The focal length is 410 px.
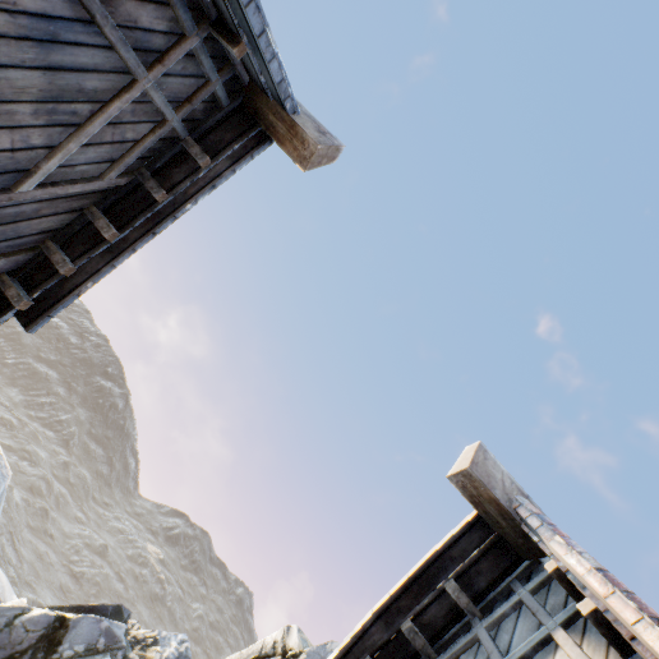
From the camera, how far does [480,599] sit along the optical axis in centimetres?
311

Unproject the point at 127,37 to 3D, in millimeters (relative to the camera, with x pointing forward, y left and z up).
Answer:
(2270, 1167, 1675)

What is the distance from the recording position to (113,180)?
295 centimetres

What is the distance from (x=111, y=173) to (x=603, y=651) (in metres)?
4.17

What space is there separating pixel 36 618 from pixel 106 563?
6283 cm

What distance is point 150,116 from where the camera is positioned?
2.80 m

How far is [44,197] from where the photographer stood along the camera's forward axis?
8.81 ft

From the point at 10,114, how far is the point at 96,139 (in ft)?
1.77

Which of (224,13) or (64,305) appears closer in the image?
(224,13)

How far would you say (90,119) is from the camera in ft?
8.12

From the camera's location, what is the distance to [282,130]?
3135 mm

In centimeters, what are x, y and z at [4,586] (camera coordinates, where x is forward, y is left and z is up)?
(1489, 1234, -972)

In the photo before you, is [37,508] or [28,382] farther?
[28,382]

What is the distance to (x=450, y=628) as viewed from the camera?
10.1 ft

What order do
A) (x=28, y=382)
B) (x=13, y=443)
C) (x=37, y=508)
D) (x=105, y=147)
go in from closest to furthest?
(x=105, y=147) < (x=37, y=508) < (x=13, y=443) < (x=28, y=382)

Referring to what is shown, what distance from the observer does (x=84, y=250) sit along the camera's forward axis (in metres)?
3.05

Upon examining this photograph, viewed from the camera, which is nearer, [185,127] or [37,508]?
[185,127]

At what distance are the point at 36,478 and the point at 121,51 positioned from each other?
6490 cm

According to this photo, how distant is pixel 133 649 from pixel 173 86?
1024 centimetres

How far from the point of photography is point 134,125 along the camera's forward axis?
2.76 metres

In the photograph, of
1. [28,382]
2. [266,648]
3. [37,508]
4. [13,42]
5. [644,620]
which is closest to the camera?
[644,620]

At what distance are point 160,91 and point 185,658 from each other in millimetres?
10642

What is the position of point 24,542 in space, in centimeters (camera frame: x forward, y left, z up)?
(3990, 3094, -2146)
